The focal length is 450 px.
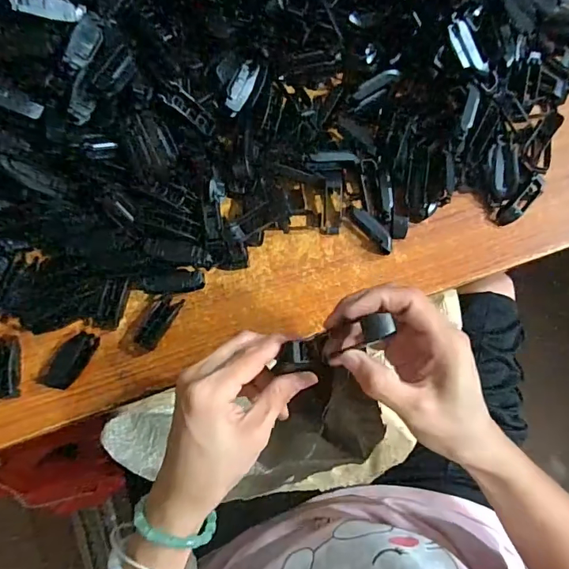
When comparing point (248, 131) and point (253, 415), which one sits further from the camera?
point (248, 131)

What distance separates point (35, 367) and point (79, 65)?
0.238 meters

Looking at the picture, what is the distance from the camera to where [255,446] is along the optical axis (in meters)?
0.282

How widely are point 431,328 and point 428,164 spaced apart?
194 mm

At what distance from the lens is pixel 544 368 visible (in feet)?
3.272

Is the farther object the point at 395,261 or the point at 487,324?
the point at 487,324

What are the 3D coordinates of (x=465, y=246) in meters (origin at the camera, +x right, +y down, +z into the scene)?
(0.168, -0.035, 0.394)

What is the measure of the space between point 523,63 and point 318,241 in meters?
0.250

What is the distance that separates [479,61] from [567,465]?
985 mm

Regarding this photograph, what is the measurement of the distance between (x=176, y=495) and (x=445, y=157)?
0.324 meters

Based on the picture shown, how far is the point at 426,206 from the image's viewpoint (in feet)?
1.264

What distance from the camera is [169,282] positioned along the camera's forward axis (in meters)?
0.394

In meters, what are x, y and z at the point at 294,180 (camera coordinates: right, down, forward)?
(0.012, -0.092, 0.408)

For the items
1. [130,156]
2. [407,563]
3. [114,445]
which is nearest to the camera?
[407,563]

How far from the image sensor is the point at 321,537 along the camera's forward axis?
1.160 ft

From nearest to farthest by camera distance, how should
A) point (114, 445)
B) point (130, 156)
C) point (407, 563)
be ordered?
point (407, 563) → point (130, 156) → point (114, 445)

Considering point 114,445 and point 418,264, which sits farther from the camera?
point 114,445

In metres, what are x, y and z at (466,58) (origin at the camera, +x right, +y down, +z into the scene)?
(0.154, -0.190, 0.363)

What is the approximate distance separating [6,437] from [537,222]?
19.16 inches

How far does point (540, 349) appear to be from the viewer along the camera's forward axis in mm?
1007

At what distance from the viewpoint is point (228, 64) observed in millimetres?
388

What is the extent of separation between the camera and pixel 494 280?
20.43 inches

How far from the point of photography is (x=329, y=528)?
0.362 metres
